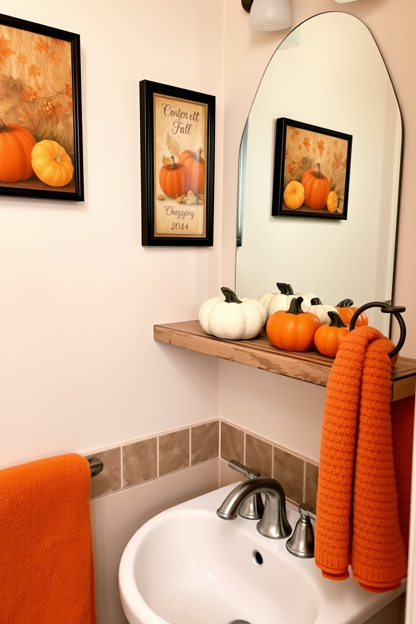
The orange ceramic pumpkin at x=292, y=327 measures 86 mm across.
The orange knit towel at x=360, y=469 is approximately 127 mm in width.
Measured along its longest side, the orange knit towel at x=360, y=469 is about 369 mm.
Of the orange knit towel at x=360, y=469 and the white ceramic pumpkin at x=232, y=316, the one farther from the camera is the white ceramic pumpkin.
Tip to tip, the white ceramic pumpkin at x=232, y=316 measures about 120 mm.
